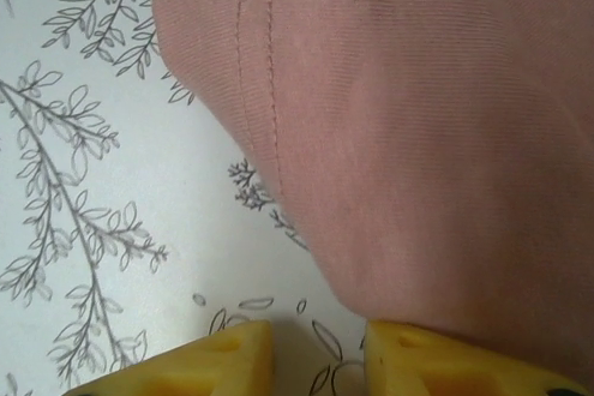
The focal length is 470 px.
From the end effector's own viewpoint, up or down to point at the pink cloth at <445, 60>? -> Up in the wrist-cam view.
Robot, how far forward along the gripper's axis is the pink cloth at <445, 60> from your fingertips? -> 1.4 cm forward.
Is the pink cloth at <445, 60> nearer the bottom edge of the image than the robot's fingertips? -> No.
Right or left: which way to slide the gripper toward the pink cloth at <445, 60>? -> Right, judging by the image.
